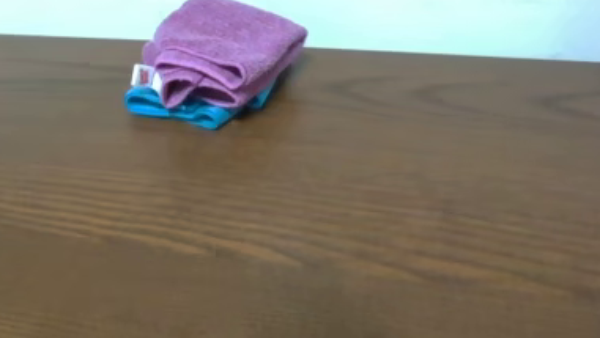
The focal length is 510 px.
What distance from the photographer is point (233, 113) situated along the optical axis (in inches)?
18.27

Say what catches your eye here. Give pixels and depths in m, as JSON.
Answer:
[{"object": "blue cloth", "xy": [162, 109], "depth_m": 0.468}]

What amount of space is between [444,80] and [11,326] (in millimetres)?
454

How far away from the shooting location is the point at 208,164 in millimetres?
418

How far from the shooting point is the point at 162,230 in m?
0.35

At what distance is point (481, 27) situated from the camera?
2.009ft

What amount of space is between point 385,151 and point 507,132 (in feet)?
0.38

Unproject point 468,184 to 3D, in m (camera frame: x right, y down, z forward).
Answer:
(0.127, 0.013, 0.405)

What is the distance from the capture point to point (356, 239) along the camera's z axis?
0.35 metres

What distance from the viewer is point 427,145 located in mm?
450

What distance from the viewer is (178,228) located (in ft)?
1.16

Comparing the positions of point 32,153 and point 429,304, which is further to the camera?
point 32,153

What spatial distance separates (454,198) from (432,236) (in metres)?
0.05

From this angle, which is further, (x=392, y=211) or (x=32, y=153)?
(x=32, y=153)

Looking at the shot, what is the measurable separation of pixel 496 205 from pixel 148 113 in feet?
1.01

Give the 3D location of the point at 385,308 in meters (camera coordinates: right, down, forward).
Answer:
(0.049, 0.082, 0.303)

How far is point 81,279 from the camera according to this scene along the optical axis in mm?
311

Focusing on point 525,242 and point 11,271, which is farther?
point 525,242
